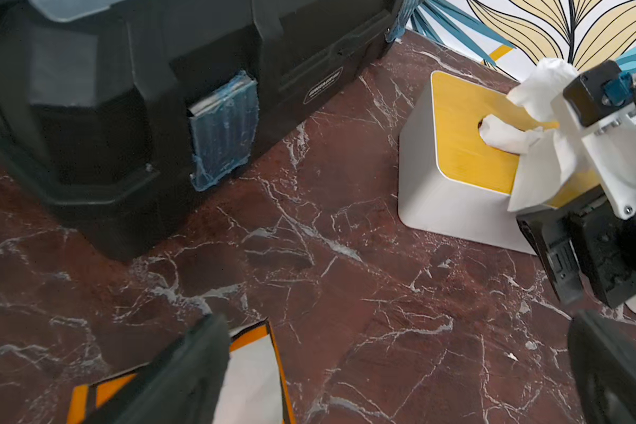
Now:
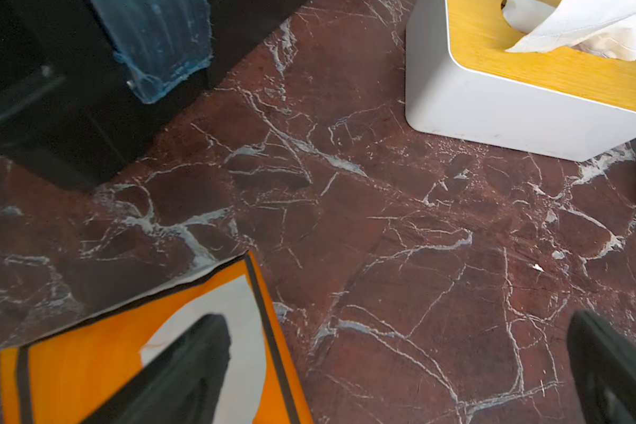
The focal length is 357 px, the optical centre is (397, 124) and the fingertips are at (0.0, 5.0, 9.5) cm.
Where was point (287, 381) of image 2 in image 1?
out of view
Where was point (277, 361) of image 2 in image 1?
[285, 417]
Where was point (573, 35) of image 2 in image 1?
[535, 153]
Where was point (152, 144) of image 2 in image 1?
[184, 223]
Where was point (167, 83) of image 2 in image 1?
[215, 175]
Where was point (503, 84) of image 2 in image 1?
[481, 192]
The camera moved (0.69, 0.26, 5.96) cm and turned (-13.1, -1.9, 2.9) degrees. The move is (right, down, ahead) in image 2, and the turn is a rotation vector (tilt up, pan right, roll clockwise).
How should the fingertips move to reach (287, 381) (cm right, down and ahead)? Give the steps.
In image 1: out of view, so can't triangulate
Estimated depth ≈ 15.4 cm
Right of the camera ≈ -4.7 cm
Down from the camera ≈ 10.4 cm
Offset = (right, down, depth) - fingertips = (-4.7, 10.4, 15.4) - (0.0, 5.0, 9.5) = (-4.7, 5.4, 5.9) cm
Between the fingers? no
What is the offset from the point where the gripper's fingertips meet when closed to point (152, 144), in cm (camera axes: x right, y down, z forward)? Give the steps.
In image 1: (184, 223)
Lens distortion: small
With the camera's turn undone = (184, 223) rotated by (13.1, 1.9, -2.9) degrees = (210, 148)
Parallax in x = 210 - 152 = 58 px
Pixels from centre = 210 - 397 = -187 px
Depth = (focal length * move right - pixels from centre * move ahead) / parallax = (357 * 0.69 - (-187) * 5.96) / 58 = (246.33 - (-1114.52)) / 58 = 1360.85 / 58 = 23.5 cm
Right of the camera = (x - centre x) * depth / focal length = (152 - 397) * 23.5 / 357 = -16.1 cm
Down from the camera = (y - centre y) * depth / focal length = (144 - 124) * 23.5 / 357 = 1.3 cm
Offset = (right, down, depth) - fingertips = (-16.1, 1.3, 23.5) - (0.0, 5.0, 9.5) = (-16.1, -3.7, 14.0) cm
Between the fingers? no
